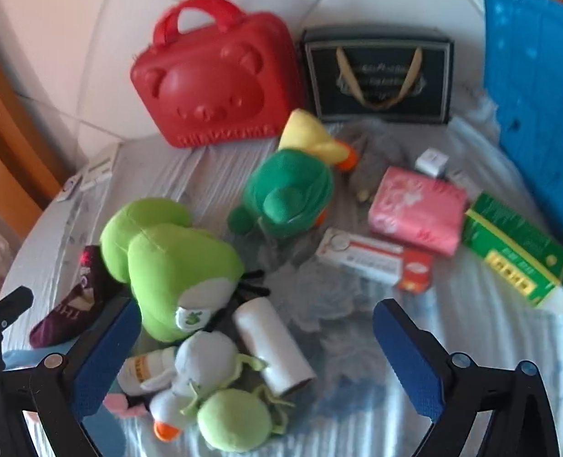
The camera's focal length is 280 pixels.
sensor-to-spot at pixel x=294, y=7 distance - 42.1 centimeters
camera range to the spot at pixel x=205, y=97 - 39.3 centimeters
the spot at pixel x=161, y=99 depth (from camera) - 40.2 centimeters
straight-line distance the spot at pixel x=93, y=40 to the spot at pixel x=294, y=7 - 43.8 centimeters
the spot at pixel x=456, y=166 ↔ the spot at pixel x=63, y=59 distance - 84.9 centimeters
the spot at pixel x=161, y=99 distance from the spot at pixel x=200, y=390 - 42.9 centimeters
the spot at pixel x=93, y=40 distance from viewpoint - 40.6 centimeters
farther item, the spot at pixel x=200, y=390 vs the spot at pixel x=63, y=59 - the spot at pixel x=63, y=59
